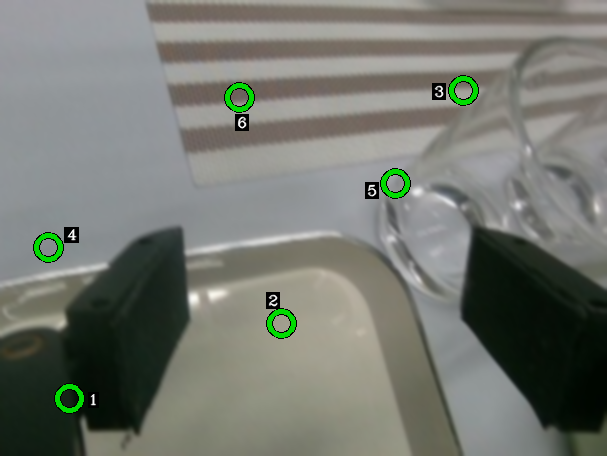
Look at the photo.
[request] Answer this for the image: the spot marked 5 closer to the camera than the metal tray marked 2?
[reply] no
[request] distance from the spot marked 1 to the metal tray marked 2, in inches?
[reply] 4
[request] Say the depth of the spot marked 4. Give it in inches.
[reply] 5
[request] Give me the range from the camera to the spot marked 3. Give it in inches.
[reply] 9
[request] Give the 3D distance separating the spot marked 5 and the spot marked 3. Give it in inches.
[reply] 3
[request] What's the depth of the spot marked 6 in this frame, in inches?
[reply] 7
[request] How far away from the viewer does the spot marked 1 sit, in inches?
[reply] 2
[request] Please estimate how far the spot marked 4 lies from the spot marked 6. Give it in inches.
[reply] 4
